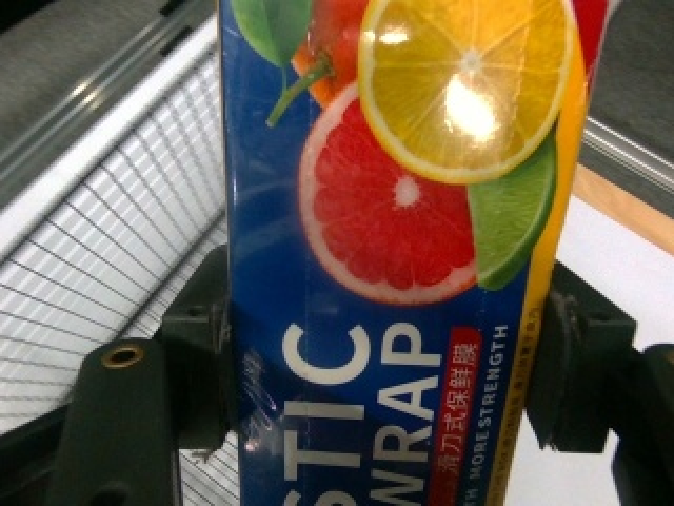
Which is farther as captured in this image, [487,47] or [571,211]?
[571,211]

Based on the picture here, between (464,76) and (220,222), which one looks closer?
(464,76)

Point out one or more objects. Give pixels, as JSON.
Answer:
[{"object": "box", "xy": [388, 262]}]

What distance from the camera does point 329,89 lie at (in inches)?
2.39

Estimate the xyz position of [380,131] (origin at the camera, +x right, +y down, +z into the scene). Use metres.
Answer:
(0.006, -0.016, 0.062)

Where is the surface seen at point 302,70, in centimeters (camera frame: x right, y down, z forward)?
(-0.5, -2.4, 6.0)

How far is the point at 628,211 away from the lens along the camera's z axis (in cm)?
42.5

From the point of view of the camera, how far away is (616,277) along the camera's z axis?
393 millimetres

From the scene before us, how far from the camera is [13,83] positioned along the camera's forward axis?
1.255 meters

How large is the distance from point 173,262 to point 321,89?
1.124 ft

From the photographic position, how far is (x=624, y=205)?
16.80 inches

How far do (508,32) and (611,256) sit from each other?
404 millimetres

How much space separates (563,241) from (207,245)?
30.6 cm

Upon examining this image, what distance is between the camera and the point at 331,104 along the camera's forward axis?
61mm

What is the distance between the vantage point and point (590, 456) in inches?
13.65

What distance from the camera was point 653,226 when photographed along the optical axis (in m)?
0.421

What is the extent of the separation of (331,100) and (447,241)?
2.6cm
